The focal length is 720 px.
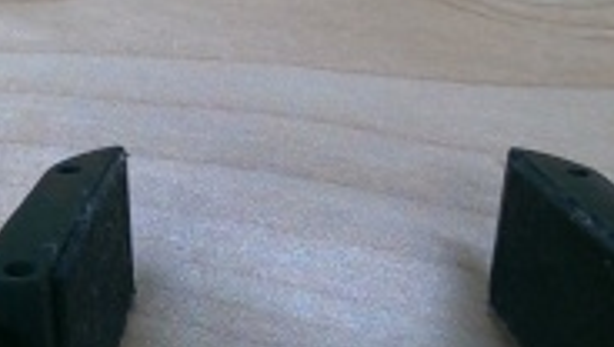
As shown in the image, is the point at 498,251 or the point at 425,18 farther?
the point at 425,18

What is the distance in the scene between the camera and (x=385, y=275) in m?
0.11

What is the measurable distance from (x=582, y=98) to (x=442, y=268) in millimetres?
42

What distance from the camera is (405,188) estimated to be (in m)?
0.12

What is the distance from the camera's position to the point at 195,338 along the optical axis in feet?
0.33

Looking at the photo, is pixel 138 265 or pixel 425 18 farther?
pixel 425 18

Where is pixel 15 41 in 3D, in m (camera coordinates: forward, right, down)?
(0.125, -0.052, -0.024)

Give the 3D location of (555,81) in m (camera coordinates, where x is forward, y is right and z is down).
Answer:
(0.129, 0.043, -0.016)

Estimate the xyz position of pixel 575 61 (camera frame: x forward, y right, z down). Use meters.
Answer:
(0.132, 0.047, -0.020)

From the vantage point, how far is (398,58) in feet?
0.42

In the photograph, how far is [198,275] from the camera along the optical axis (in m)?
0.11

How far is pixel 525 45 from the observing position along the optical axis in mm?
133

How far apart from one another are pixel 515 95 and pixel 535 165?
0.04 metres

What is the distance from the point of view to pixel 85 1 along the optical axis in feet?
0.43

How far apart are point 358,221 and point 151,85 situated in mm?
43

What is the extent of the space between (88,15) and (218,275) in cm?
5.6

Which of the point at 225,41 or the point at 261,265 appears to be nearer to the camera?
the point at 261,265

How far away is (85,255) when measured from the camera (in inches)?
2.81

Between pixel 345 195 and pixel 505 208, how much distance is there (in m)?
0.03

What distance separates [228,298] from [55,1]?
0.07m

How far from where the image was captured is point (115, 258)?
0.272 ft
